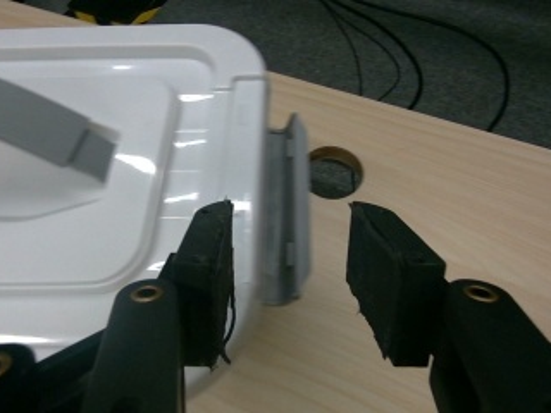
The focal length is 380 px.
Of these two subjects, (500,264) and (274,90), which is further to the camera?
(274,90)

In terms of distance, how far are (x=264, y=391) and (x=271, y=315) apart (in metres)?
0.045

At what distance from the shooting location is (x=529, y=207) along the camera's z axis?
0.914ft

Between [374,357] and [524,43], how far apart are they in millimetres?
1446

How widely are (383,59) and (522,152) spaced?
1072 mm

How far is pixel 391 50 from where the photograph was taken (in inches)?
50.40

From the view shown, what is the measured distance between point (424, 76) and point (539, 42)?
427mm

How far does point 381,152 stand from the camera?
306 mm

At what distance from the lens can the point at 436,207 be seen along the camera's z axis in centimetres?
28.1

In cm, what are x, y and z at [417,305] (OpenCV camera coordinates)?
(2.7, 1.9, 7.3)

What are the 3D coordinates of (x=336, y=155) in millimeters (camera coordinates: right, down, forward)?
(51, -43, 317)

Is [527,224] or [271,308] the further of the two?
[527,224]

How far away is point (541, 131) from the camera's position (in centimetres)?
110.7

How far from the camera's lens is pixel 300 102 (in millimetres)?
335

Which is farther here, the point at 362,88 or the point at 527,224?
the point at 362,88

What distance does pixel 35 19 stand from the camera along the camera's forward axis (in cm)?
40.9

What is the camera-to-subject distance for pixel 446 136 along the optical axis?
1.022ft
